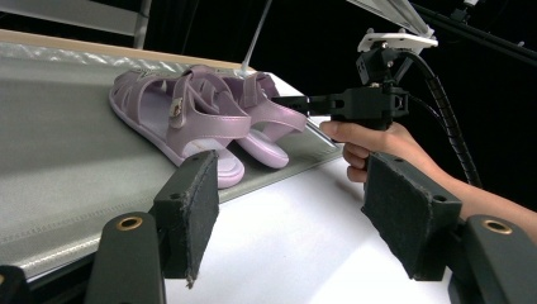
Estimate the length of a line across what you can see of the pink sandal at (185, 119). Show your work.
Physical size ≈ 8.2 cm
Opposite edges: (161, 149), (219, 79)
Apparent size = √((219 - 161)² + (149 - 79)²) = 91 px
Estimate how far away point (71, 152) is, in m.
0.202
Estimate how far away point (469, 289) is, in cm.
6.2
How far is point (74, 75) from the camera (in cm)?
28.6
